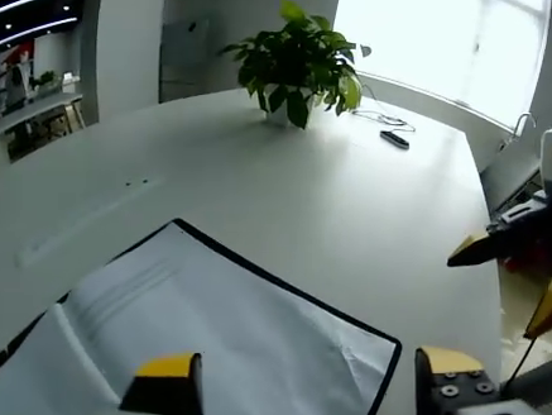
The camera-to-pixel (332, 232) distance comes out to 36.1 centimeters.
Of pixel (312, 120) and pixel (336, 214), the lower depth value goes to pixel (336, 214).
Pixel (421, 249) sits 34.4 centimeters from the camera.
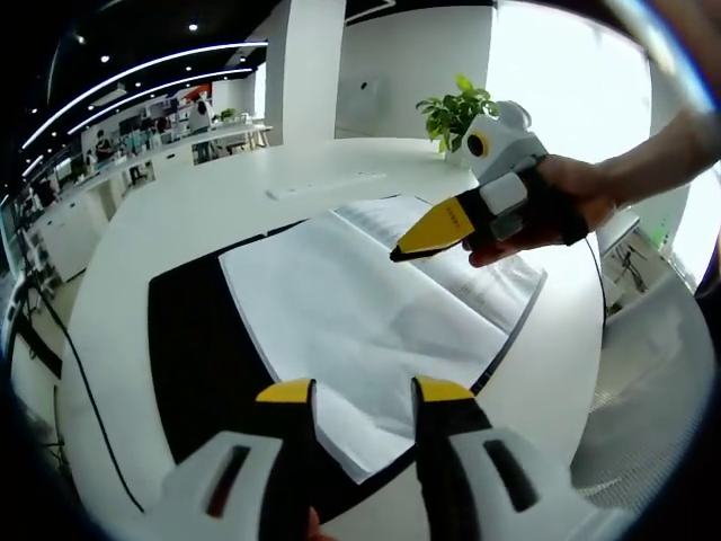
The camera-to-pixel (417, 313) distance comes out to 21.8 centimeters.
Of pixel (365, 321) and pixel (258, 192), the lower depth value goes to pixel (365, 321).
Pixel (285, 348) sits 18.3 centimeters from the camera.
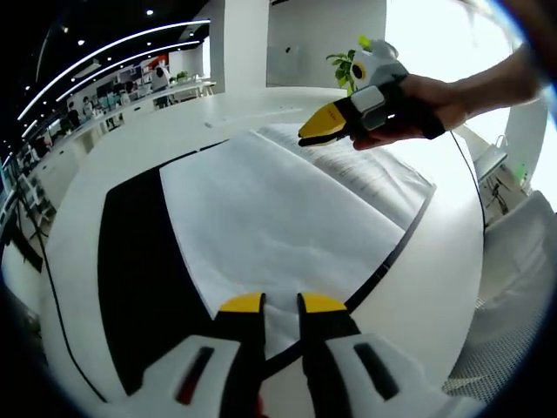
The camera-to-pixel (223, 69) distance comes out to 199.1 centimeters.
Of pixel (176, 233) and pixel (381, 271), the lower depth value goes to pixel (381, 271).
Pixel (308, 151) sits 26.4 centimeters from the camera.
